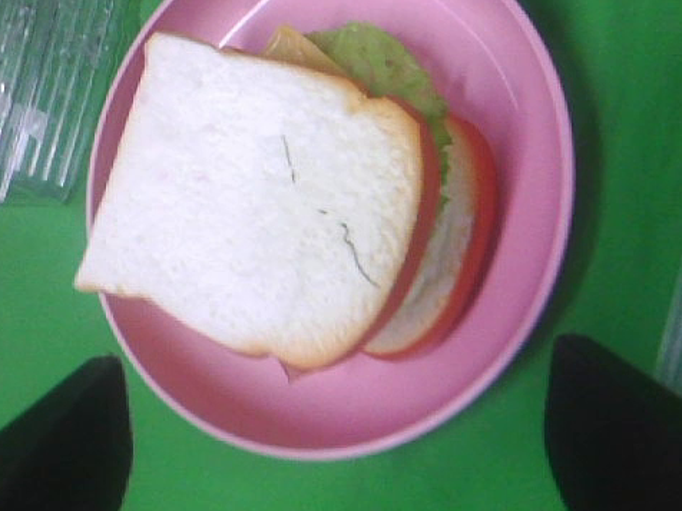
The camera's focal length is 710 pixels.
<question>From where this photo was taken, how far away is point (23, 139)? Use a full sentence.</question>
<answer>From where the picture was taken, point (23, 139) is about 37.2 centimeters away.</answer>
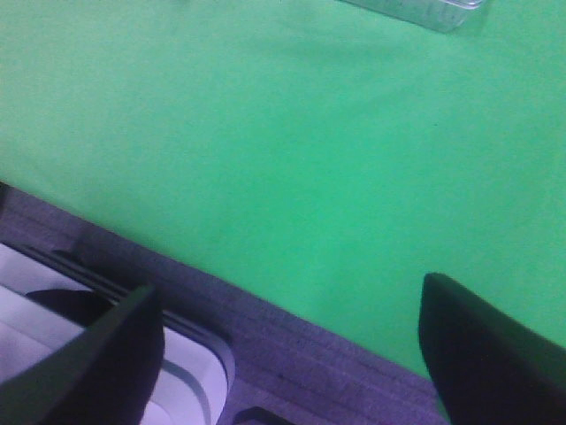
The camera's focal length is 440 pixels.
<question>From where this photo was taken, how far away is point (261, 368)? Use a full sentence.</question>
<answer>From where the picture was taken, point (261, 368) is about 100.4 centimeters away.</answer>
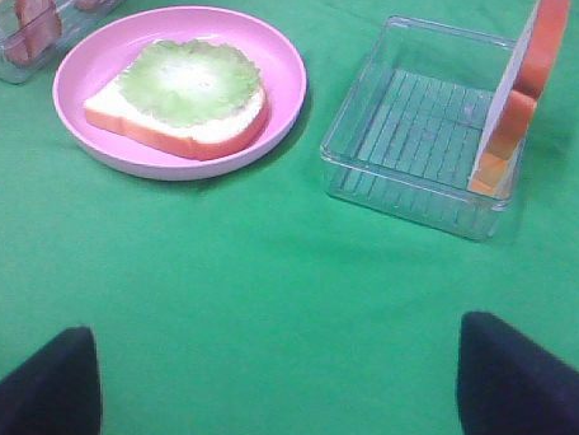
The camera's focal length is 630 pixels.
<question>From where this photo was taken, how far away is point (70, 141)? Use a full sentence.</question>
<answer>From where the picture was taken, point (70, 141) is about 50.6 centimeters away.</answer>
